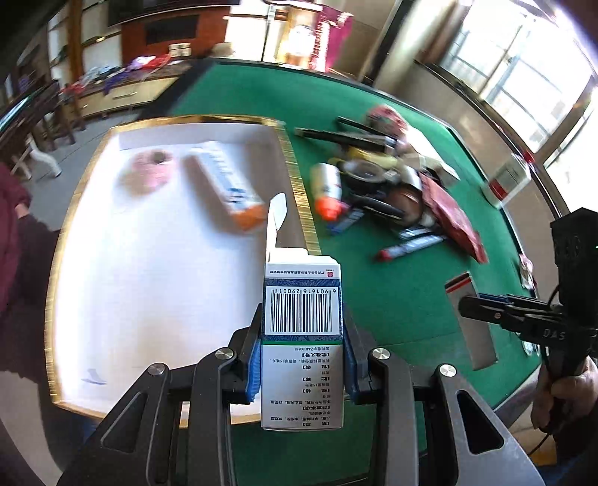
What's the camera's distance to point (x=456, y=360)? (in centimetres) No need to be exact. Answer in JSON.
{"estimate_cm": 21}
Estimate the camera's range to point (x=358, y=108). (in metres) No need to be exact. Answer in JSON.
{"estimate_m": 0.45}
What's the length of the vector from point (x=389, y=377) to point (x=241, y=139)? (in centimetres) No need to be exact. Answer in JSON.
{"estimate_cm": 30}
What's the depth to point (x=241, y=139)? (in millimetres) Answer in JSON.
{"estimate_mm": 269}
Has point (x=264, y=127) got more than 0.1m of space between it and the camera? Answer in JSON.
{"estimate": true}
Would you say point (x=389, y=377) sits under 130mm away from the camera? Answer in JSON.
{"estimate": true}
